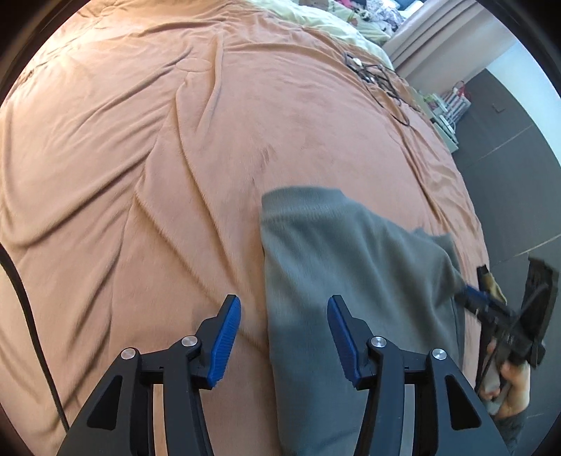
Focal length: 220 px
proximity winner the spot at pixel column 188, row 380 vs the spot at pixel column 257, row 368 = the spot at pixel column 188, row 380
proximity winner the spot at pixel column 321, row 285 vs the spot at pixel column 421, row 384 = the spot at pixel column 421, row 384
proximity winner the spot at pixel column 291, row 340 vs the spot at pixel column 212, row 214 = the spot at pixel column 291, row 340
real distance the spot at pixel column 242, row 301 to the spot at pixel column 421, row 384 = 11.2 centimeters
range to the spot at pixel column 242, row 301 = 13.4 centimeters
